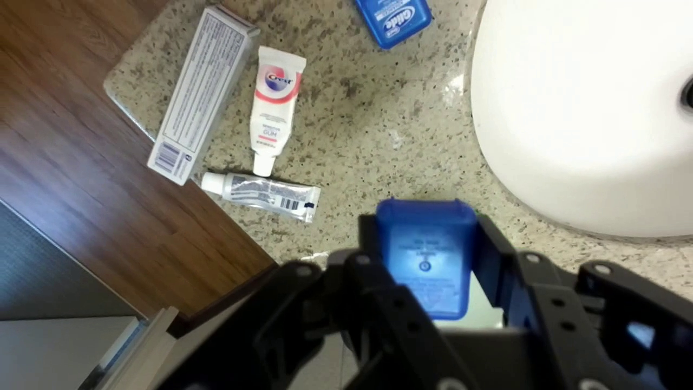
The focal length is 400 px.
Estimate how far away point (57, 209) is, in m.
1.50
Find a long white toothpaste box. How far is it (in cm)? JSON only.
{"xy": [222, 46], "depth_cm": 27.8}
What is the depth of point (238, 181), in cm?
34.3
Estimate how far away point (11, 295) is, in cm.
175.5
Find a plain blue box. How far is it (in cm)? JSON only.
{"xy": [426, 229], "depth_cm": 15.6}
